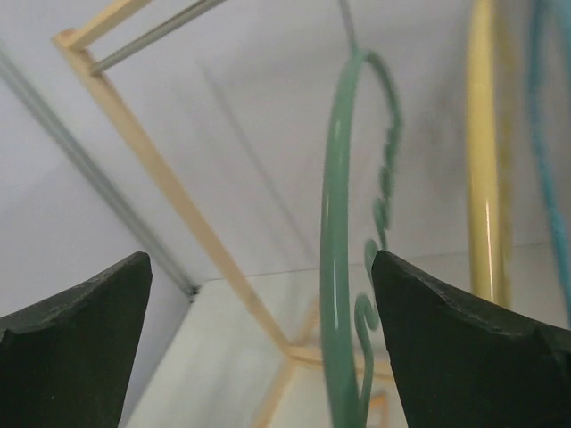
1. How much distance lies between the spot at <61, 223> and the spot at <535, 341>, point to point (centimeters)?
87.8 centimeters
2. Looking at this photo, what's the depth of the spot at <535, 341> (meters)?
0.068 meters
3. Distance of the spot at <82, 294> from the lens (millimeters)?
96 millimeters
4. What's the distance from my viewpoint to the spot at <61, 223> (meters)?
0.780 meters
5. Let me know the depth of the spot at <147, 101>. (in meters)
0.695 meters
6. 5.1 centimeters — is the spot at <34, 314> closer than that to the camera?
No
